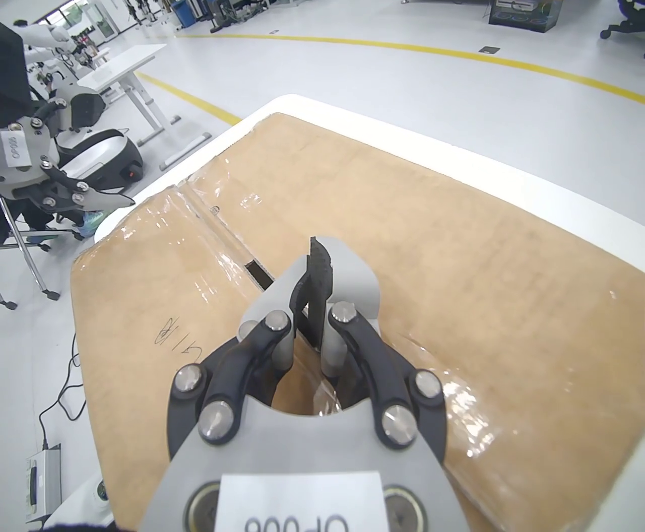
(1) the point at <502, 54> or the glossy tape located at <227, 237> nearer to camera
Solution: glossy tape located at <227, 237>
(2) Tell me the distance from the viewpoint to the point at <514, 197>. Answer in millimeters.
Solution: 297
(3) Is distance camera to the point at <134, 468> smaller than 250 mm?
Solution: yes
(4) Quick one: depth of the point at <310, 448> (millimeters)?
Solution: 55
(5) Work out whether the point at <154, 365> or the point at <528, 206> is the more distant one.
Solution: point at <528, 206>
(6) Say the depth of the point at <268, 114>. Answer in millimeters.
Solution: 589
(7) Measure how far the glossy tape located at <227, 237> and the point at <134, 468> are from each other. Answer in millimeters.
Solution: 137
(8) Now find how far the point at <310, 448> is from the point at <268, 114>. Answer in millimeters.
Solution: 681
